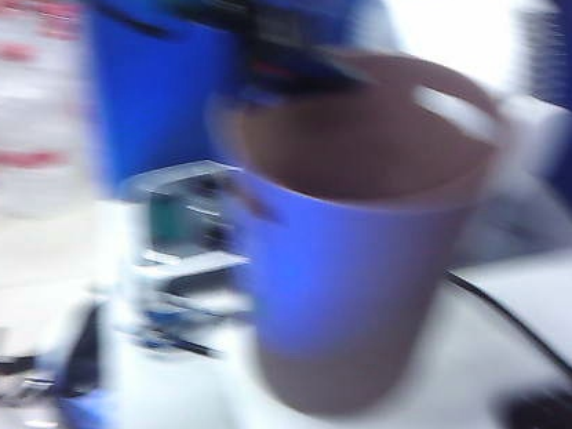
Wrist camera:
The estimated depth of the point at (348, 315) from the camera is 0.438m.
In this image, the depth of the point at (432, 42) is roughly 0.614m.
The point at (88, 101) lies at roughly 0.739m from the camera.
The depth of the point at (509, 293) is 0.659m.
Judging by eye, the point at (461, 315) is 0.637m from the camera.
